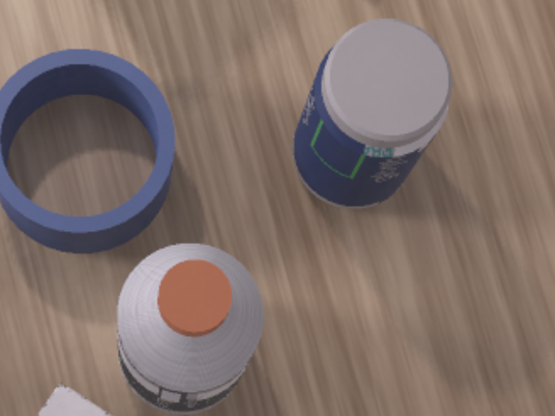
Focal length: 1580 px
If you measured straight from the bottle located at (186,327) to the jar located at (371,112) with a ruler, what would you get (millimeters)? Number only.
132

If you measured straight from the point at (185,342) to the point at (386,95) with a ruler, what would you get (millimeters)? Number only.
141

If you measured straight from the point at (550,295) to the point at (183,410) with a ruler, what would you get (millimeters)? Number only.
197

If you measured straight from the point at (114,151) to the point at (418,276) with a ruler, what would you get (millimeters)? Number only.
167

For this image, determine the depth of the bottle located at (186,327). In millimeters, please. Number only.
635

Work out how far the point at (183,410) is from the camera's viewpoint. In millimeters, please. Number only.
756

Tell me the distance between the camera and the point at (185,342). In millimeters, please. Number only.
654

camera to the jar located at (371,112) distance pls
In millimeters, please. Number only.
693

